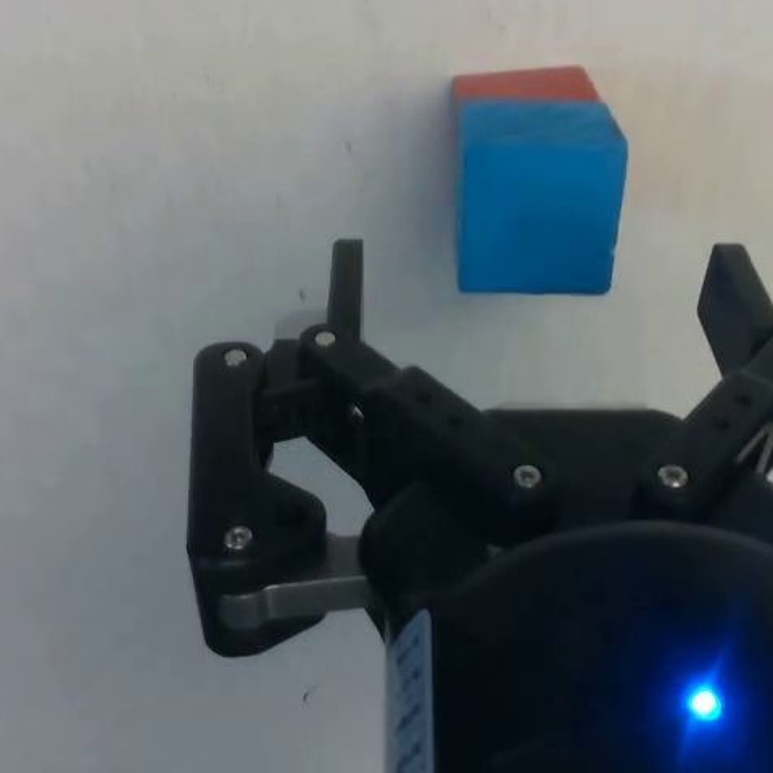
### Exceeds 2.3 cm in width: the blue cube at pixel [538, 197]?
Yes.

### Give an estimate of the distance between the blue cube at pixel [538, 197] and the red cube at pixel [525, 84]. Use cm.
approx 8.3 cm

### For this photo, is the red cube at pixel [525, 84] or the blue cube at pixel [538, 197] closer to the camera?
I'd say the blue cube.

